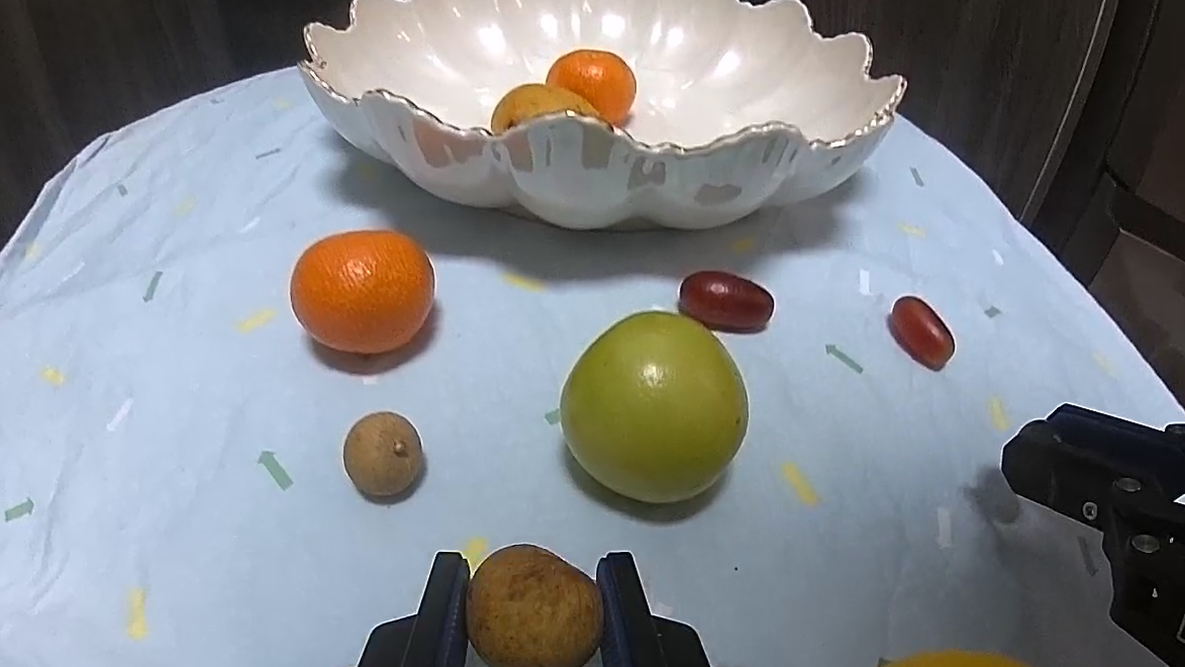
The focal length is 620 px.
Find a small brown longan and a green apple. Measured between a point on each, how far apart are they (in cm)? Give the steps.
Small brown longan: at (384, 456), depth ≈ 15.8 cm
Green apple: at (653, 407), depth ≈ 14.0 cm
Gap across the image ≈ 6.7 cm
Depth gap = 15.8 - 14.0 = 1.8 cm
Distance = √(gap across the image² + depth gap²) = √(6.7² + 1.8²) = 6.9 cm
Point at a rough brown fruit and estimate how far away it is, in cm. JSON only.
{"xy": [533, 612], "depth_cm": 10.0}
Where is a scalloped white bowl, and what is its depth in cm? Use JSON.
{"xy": [743, 172], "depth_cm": 18.0}
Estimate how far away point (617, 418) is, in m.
0.142
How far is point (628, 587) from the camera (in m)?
0.100
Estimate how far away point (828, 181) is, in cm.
21.1
